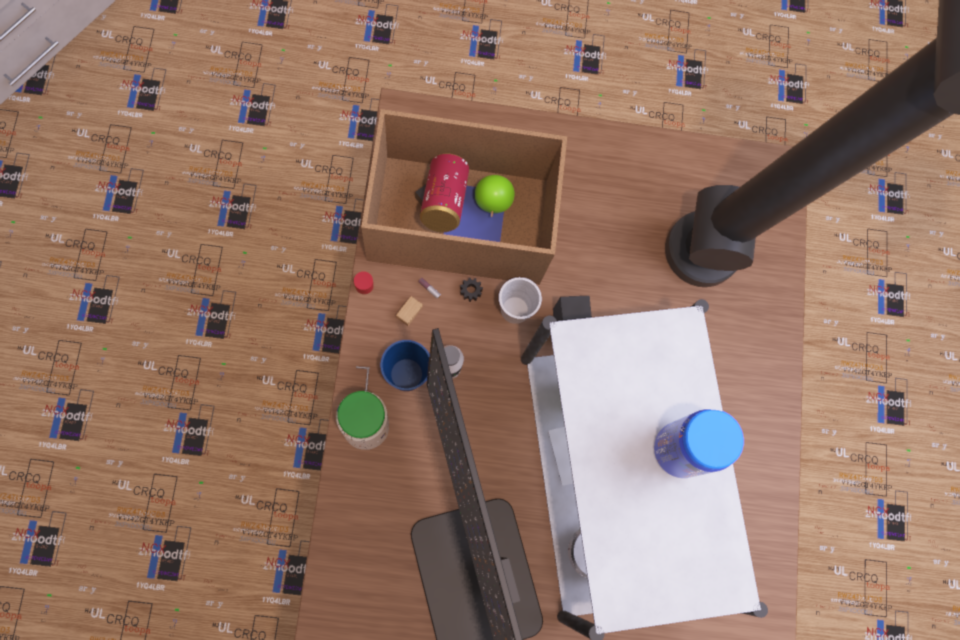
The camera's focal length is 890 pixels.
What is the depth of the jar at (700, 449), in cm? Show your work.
Physical size ≈ 7.3 cm
Endpoints: (686, 416), (711, 472)
Size in pixels = √((711 − 686)² + (472 − 416)²) = 61 px
Depth = focal length × physical size ÷ size in pixels = 890 × 7.3 ÷ 61 = 106.5 cm
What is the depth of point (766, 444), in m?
1.499
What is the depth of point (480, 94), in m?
2.471
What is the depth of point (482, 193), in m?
1.499
